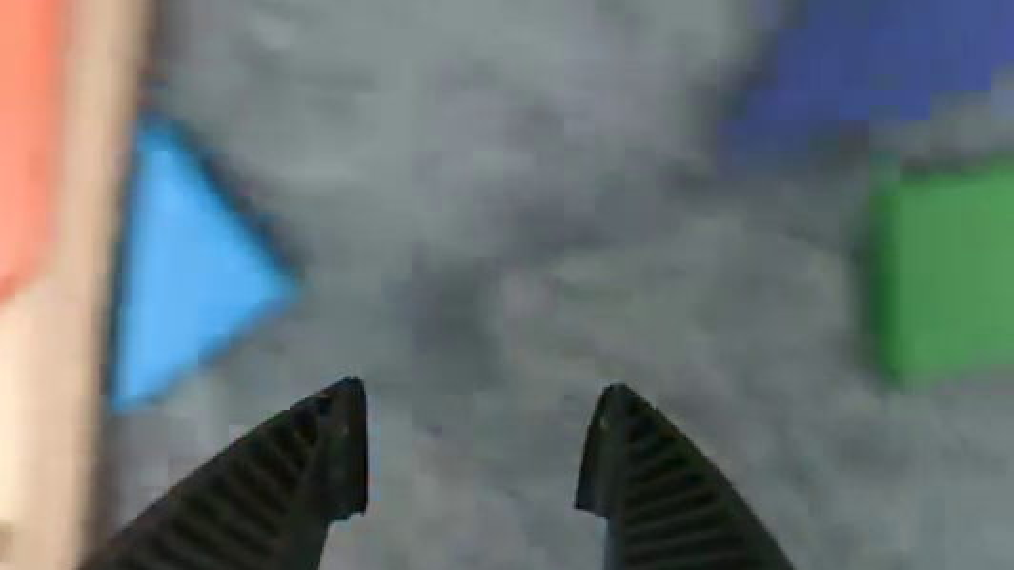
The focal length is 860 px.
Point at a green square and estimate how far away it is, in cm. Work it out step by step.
Pixel: (948, 244)
Opposite edges: (948, 172), (948, 370)
Size in the image = 370 − 172 = 198 px
True size ≈ 3.5 cm
Depth = focal length × true size / size in the image = 860 × 3.5 / 198 = 15.2 cm
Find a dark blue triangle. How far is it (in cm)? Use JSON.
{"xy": [910, 23], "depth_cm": 14.8}
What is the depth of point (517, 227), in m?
0.15
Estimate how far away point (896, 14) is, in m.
0.15
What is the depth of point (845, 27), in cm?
14.8
